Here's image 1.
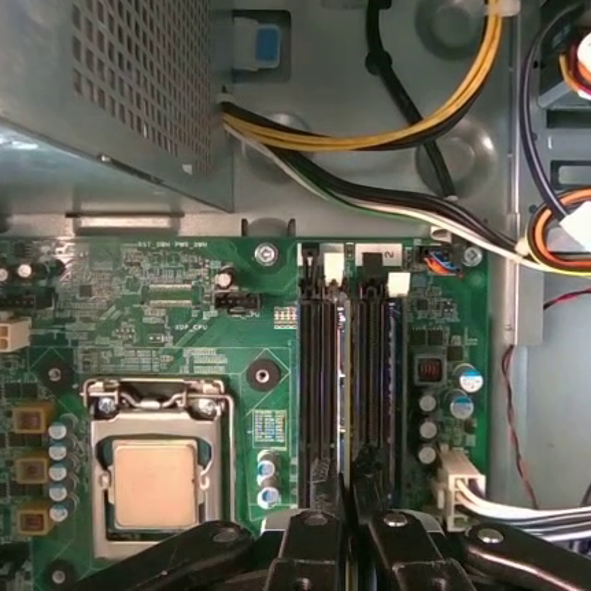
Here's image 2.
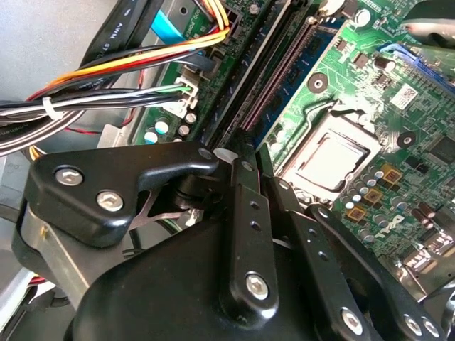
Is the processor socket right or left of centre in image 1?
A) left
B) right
A)
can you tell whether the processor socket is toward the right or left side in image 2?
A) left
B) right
B)
